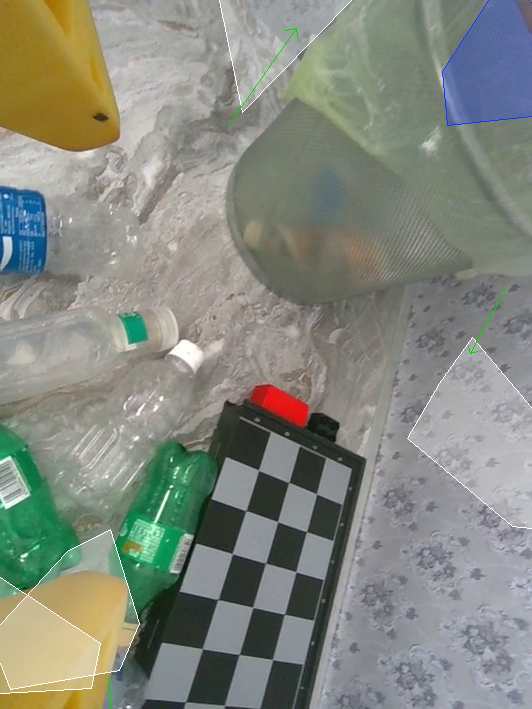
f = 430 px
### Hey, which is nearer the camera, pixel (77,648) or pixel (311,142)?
pixel (77,648)

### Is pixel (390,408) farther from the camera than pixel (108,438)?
yes

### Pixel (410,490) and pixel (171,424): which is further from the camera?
pixel (410,490)

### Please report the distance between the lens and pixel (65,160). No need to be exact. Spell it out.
sixteen inches

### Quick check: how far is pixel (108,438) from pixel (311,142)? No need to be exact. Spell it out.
twelve inches

